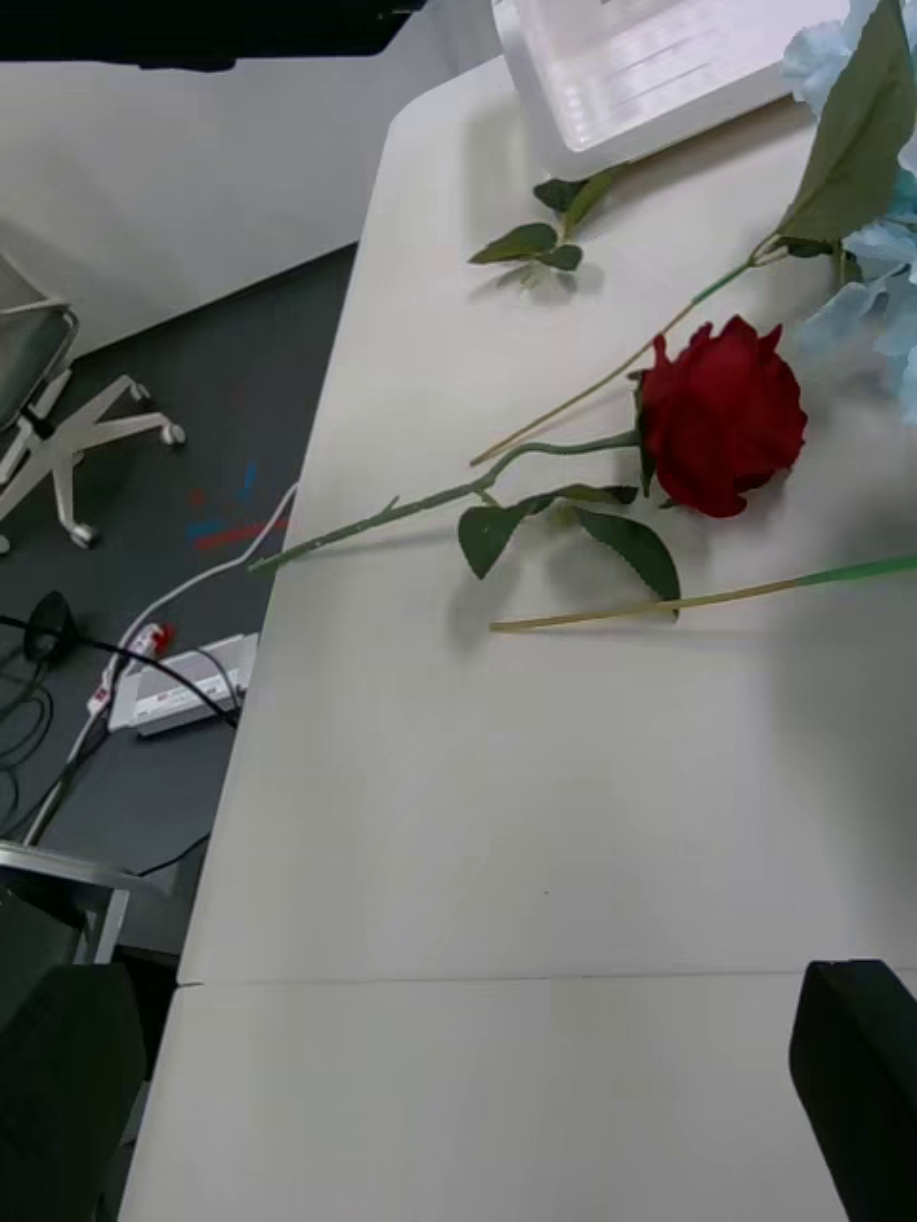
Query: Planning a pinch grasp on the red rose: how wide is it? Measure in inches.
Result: ~2.6 inches
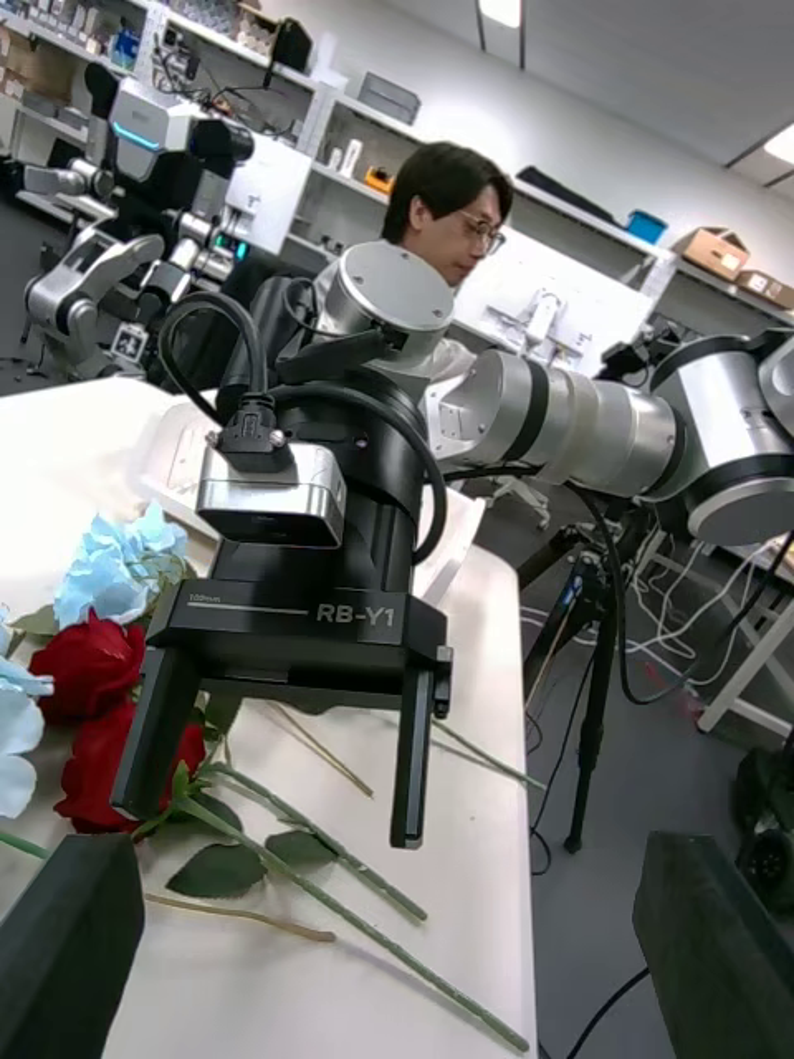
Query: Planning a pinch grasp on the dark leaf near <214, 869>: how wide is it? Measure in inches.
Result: ~1.2 inches
